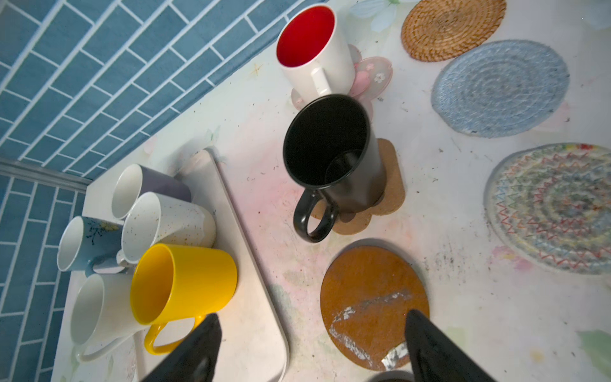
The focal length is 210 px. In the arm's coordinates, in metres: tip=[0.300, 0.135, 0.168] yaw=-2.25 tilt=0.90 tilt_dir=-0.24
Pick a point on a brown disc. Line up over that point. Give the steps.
Brown disc: pixel (373, 304)
Spot straight below the gripper: (377, 295)
Offset right in the picture ≈ -0.004 m
Offset up in the picture ≈ -0.007 m
Picture right, in the arm's axes = (cos(yaw), sin(yaw)) = (cos(-2.25), sin(-2.25)) = (-0.628, -0.778)
Picture up, in the arm's axes = (-sin(yaw), cos(yaw)) = (0.778, -0.628)
Move = offset right × picture right + offset up × picture up = -0.004 × (-0.628, -0.778) + (-0.007) × (0.778, -0.628) = (-0.003, 0.008) m
New position = tip + move = (0.300, 0.135) + (-0.003, 0.008) = (0.297, 0.143) m
Length of the move = √((-0.003)² + 0.008²) = 0.009 m
Lined up before the move (within 0.02 m)? 0.009 < 0.02, so yes
